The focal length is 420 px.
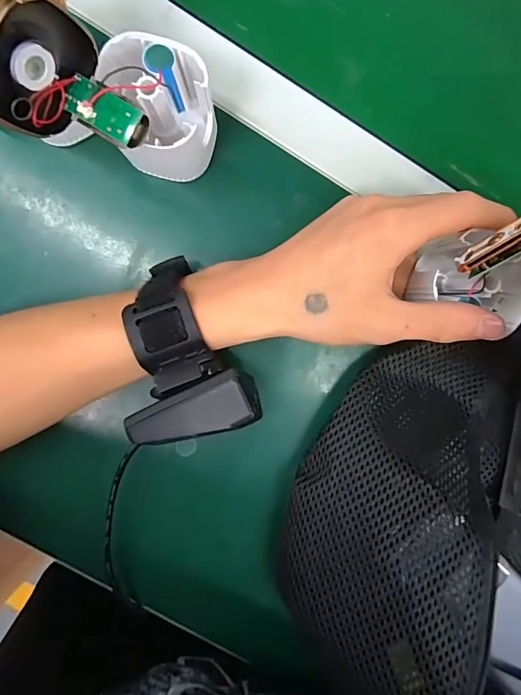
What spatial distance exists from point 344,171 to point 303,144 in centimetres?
3.4

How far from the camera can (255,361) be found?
0.280 m

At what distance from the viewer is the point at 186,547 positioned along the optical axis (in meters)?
0.297

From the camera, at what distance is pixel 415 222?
0.195 meters

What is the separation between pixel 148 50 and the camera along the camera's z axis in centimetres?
19.5

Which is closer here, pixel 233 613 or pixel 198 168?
pixel 198 168

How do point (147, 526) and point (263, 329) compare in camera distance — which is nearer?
point (263, 329)

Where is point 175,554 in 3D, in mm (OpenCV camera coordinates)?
(-53, 129, 297)

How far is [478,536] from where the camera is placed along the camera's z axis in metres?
0.236

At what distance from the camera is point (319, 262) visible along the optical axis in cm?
20.9

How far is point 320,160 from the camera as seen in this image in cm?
26.6

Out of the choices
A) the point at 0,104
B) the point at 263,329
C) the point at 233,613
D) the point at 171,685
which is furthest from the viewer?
the point at 233,613

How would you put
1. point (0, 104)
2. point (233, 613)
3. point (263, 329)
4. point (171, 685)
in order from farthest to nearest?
point (233, 613) → point (171, 685) → point (263, 329) → point (0, 104)

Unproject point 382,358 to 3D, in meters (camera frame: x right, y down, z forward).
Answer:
(0.079, 0.004, 0.266)

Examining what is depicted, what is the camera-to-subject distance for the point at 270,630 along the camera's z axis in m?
0.286

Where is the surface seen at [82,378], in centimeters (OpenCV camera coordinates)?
(-9.6, 1.4, 24.2)

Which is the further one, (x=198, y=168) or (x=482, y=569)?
(x=198, y=168)

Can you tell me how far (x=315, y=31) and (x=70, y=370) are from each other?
0.274 m

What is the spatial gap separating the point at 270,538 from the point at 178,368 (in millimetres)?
132

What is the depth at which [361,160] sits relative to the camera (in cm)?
26.6

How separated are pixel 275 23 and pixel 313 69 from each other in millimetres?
43

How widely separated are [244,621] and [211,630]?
22 mm
